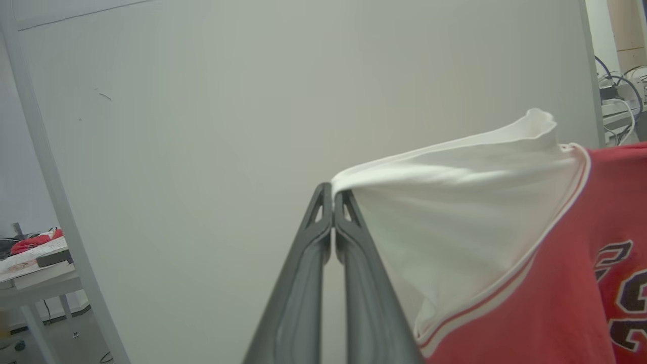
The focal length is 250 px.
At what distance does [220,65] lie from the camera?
35.0 centimetres

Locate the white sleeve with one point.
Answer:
[455,202]

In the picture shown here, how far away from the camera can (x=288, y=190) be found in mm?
410

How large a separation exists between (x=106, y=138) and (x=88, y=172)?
0.04 m

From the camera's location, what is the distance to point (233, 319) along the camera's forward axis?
43.2cm

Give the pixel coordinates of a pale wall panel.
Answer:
(202, 127)

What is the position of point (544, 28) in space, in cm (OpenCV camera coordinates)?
(47.2, -30.7, 50.2)

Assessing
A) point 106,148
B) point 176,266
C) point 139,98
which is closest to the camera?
point 106,148

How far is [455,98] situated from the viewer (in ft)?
1.52

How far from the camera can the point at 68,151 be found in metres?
0.26

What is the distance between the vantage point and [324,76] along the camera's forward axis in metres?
0.39

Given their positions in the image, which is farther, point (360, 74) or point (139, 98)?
point (360, 74)

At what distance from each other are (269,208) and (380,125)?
23.7 cm

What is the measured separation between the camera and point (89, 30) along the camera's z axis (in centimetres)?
30.5

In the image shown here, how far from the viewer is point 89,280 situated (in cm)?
27.6

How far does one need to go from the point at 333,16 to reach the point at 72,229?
45.2 cm

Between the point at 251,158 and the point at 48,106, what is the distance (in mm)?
230

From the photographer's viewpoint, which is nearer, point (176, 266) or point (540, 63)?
point (176, 266)

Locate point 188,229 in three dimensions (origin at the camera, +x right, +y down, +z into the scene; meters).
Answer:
(-0.199, 0.085, 0.361)
